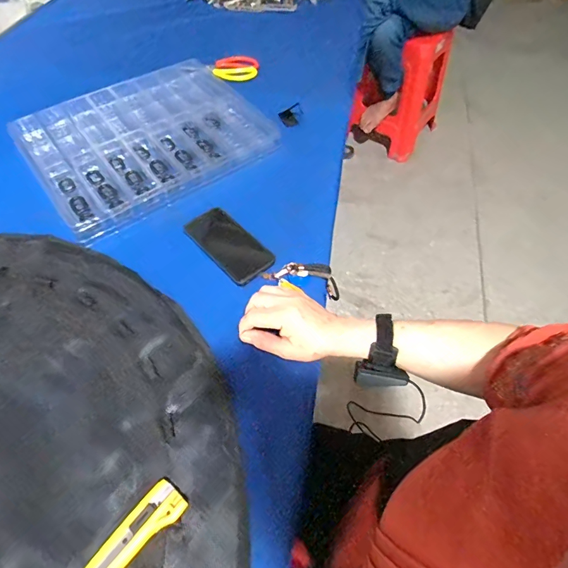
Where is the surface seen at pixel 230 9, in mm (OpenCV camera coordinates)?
(-174, -895, 1238)

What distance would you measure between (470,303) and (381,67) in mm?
1059

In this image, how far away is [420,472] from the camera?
12.02 inches

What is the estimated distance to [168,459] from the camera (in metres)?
0.45

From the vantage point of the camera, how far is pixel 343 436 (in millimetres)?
607

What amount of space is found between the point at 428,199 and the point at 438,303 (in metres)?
0.65

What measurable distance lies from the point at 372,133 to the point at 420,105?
0.24 meters

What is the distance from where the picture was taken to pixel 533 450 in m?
0.25

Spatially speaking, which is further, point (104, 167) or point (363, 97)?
point (363, 97)

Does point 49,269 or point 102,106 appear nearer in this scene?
point 49,269

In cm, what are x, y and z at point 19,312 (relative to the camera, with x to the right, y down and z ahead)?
(-38.5, 4.2, 55.4)

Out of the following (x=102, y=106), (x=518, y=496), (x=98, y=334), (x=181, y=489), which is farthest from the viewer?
(x=102, y=106)

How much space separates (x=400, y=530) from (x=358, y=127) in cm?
190.8

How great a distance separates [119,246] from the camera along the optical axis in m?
0.67

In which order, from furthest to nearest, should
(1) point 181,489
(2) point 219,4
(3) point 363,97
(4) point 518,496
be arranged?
(3) point 363,97, (2) point 219,4, (1) point 181,489, (4) point 518,496

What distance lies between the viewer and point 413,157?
1.91 m

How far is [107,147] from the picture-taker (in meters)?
0.77

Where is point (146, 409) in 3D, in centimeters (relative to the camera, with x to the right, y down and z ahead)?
(-17.1, 15.6, 47.4)

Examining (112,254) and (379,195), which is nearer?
(112,254)

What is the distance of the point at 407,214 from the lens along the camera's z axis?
5.900 feet

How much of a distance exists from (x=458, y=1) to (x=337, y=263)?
1208 millimetres

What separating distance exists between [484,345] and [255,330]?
0.930 ft

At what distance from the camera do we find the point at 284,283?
0.58m
